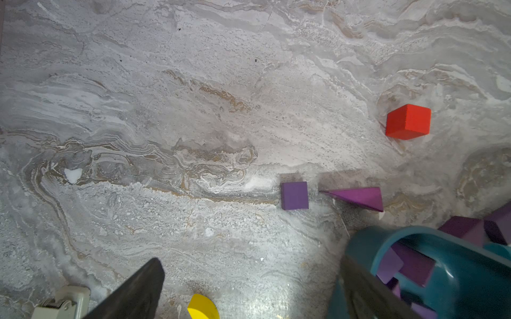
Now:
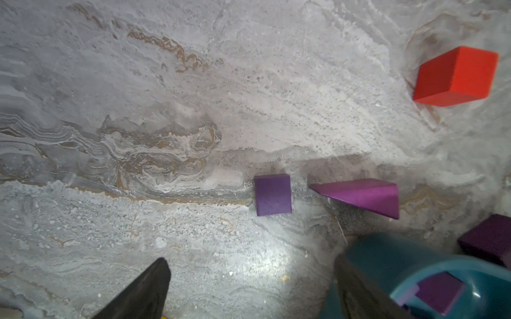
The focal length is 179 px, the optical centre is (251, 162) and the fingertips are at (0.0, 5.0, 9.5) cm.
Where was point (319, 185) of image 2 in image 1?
[326, 190]
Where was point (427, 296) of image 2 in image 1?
[407, 271]
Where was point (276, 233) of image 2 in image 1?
[296, 227]
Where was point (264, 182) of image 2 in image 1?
[288, 186]
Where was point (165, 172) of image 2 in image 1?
[217, 178]
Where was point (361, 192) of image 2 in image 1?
[356, 191]
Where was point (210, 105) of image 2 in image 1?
[250, 133]
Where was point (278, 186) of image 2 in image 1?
[298, 189]
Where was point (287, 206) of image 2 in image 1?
[305, 203]
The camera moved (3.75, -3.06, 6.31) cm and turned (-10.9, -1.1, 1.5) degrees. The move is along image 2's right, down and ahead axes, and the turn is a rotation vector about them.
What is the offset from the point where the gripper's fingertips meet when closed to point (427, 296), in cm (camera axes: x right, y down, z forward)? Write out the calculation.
Same point in image 1: (407, 271)
Lens distortion: small
Without the rotation = (407, 271) rotated by (10.9, 1.1, -1.5) degrees = (401, 226)
Disparity in y = 226 - 296 = -70 px
Pixels from centre = 226 - 162 = 64 px
Depth = (focal length × move down - pixels from centre × move ahead) / disparity = (179 × (-3.06) - 64 × 6.31) / (-70) = (-547.74 - 403.84) / (-70) = -951.58 / (-70) = 13.6 cm
Right of the camera ≈ 13.4 cm
Down from the camera ≈ 9.5 cm
Offset = (right, down, depth) - fingertips = (13.4, 9.5, 13.6) - (0.0, 5.0, 9.5) = (13.4, 4.5, 4.1) cm
Would closing now pinch that exact spot? no
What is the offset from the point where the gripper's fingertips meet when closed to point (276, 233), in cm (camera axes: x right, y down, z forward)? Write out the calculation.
Same point in image 1: (296, 227)
Lens distortion: small
Without the rotation = (296, 227) rotated by (10.9, 1.1, -1.5) degrees = (299, 190)
Disparity in y = 190 - 233 = -43 px
Pixels from centre = 190 - 162 = 28 px
Depth = (focal length × move down - pixels from centre × move ahead) / disparity = (179 × (-3.06) - 28 × 6.31) / (-43) = (-547.74 - 176.68) / (-43) = -724.42 / (-43) = 16.8 cm
Right of the camera ≈ 2.4 cm
Down from the camera ≈ 6.3 cm
Offset = (right, down, depth) - fingertips = (2.4, 6.3, 16.8) - (0.0, 5.0, 9.5) = (2.4, 1.3, 7.3) cm
Would closing now pinch that exact spot? no
